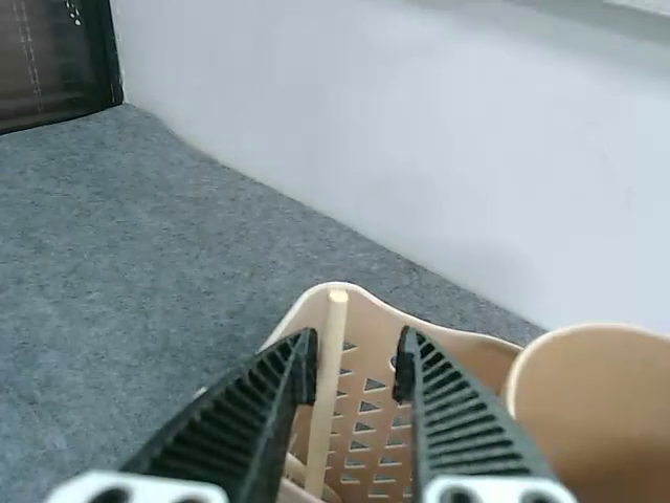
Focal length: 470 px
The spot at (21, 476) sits 25 centimetres from the camera.
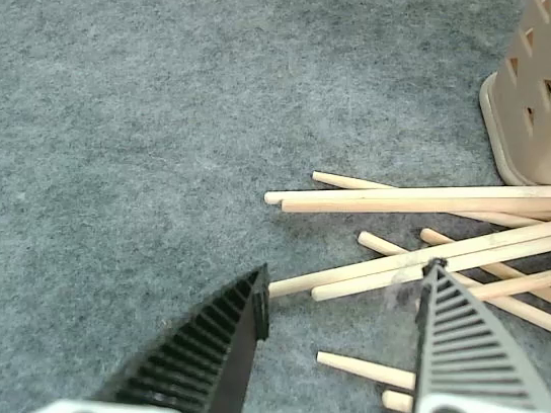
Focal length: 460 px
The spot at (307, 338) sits 17 centimetres from the camera.
